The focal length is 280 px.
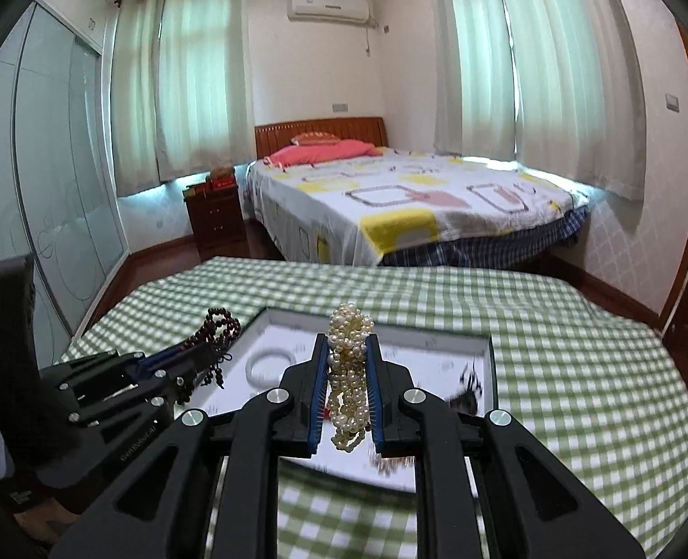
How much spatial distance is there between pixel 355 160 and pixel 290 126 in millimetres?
839

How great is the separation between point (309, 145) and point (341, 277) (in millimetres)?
1910

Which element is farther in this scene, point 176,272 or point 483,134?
point 176,272

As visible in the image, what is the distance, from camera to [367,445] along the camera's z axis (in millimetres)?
242

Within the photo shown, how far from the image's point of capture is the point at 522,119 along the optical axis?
123.1 cm

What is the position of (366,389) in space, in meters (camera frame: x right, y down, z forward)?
(0.009, 0.046, 0.111)

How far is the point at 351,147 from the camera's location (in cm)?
212.6

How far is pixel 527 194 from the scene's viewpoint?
0.998 meters

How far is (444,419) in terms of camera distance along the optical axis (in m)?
0.066

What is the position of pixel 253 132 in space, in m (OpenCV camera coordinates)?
(-0.789, -1.269, 2.085)

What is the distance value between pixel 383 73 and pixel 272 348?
9.948 feet

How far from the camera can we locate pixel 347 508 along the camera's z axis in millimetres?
184

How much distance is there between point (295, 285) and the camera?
53.2cm

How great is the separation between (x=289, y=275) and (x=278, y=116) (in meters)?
2.301

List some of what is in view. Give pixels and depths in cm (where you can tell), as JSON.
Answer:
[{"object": "bundled pearl strand", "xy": [348, 375]}, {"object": "tray", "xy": [491, 367], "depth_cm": 27.6}]

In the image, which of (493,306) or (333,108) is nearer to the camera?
(493,306)

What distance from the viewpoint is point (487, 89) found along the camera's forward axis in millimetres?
1340

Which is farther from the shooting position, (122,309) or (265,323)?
(122,309)
